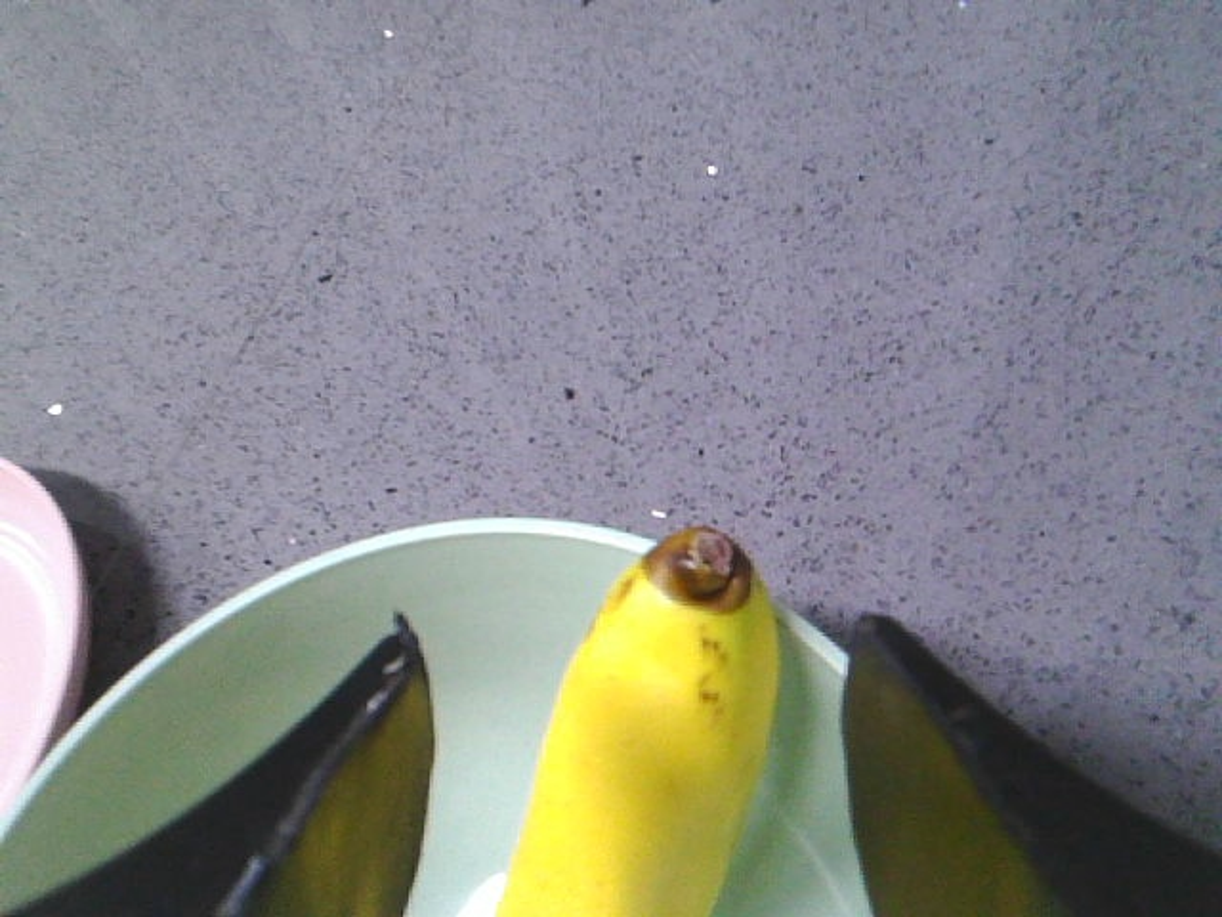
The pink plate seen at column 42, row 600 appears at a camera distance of 308 mm.
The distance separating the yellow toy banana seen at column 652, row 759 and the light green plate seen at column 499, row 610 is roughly 59 mm.
